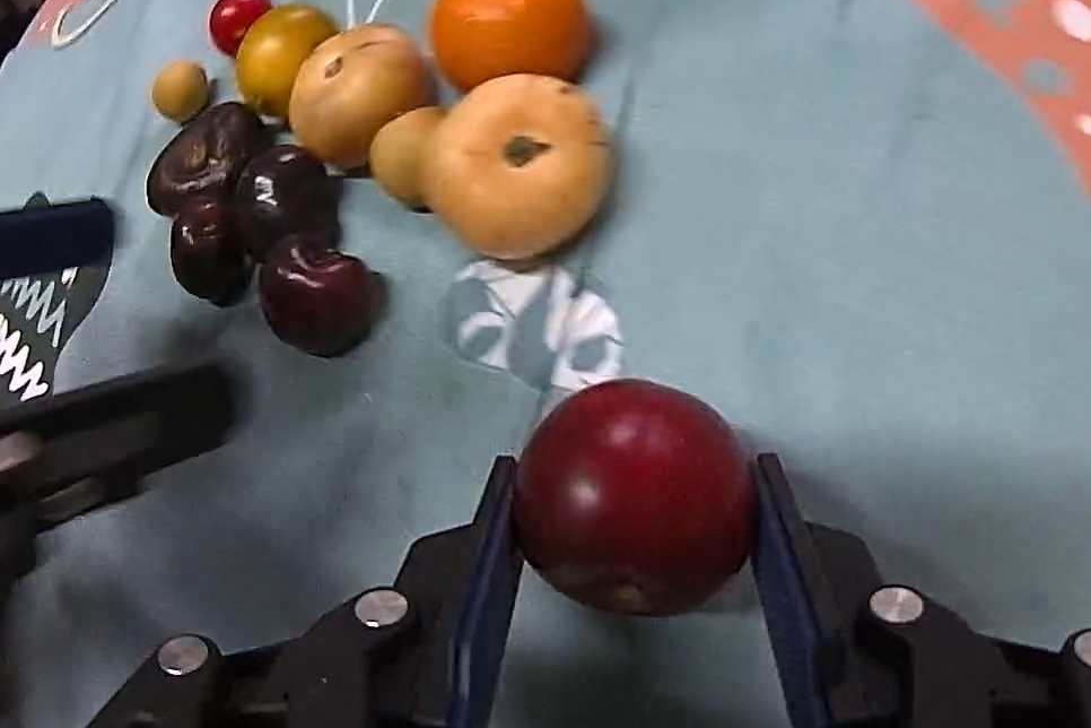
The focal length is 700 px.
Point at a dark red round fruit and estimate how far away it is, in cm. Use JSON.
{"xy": [635, 527], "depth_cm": 9.5}
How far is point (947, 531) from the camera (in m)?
0.127
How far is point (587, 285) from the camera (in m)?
0.167
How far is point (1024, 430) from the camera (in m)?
0.132
